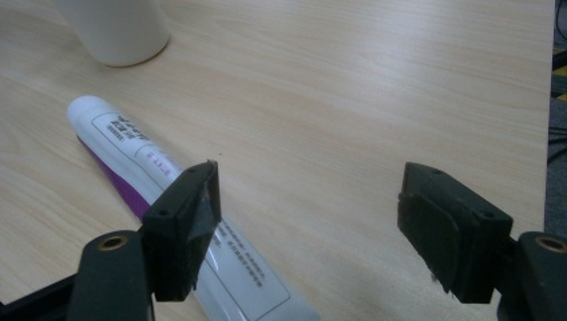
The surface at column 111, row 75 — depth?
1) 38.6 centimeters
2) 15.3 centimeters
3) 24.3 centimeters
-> 3) 24.3 centimeters
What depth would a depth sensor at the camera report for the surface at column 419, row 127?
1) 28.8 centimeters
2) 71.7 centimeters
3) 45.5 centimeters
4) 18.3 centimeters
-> 4) 18.3 centimeters
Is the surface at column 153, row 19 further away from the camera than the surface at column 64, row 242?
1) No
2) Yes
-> 2) Yes
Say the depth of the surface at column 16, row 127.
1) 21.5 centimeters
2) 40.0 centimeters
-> 1) 21.5 centimeters
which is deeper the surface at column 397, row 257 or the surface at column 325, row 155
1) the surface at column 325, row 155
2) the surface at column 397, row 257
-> 1) the surface at column 325, row 155
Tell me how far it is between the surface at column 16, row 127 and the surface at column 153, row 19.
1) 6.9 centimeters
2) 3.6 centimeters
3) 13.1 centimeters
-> 3) 13.1 centimeters
